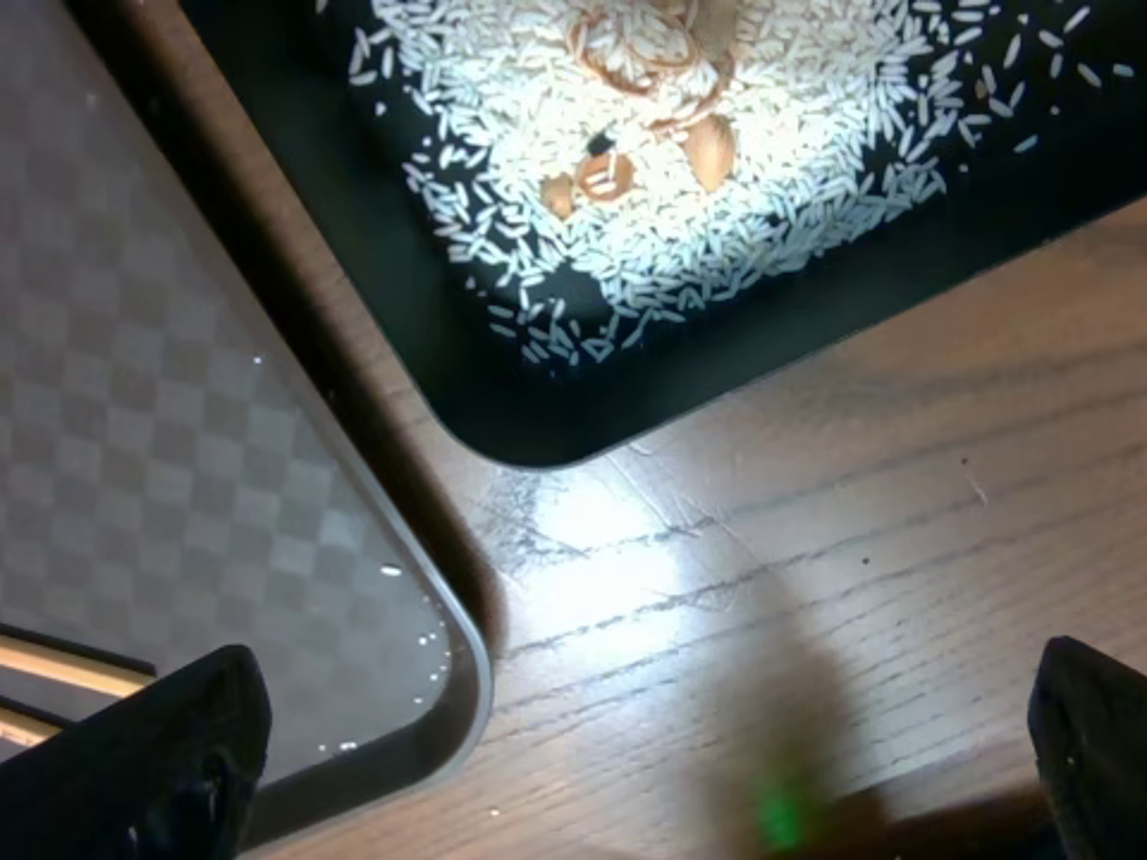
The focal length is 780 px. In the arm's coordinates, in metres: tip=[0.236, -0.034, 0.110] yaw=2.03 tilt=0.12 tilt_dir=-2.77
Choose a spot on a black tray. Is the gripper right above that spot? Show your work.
Black tray: pixel (1126, 142)
Where the gripper would land: (630, 415)
Offset right in the image ≈ 0.114 m
Offset up in the image ≈ 0.071 m
Image right, in the arm's axes = (cos(yaw), sin(yaw)) = (cos(2.03), sin(2.03)) = (-0.443, 0.896)
Image up, in the arm's axes = (-sin(yaw), cos(yaw)) = (-0.896, -0.443)
Move = offset right · image right + offset up · image up = 0.114 · (-0.443, 0.896) + 0.071 · (-0.896, -0.443) = (-0.114, 0.071) m
Target = tip + move = (0.236, -0.034) + (-0.114, 0.071) = (0.122, 0.037) m
Length of the move = √((-0.114)² + 0.071²) = 0.134 m
Lined up (within 0.02 m)? 0.134 ≥ 0.02, so no
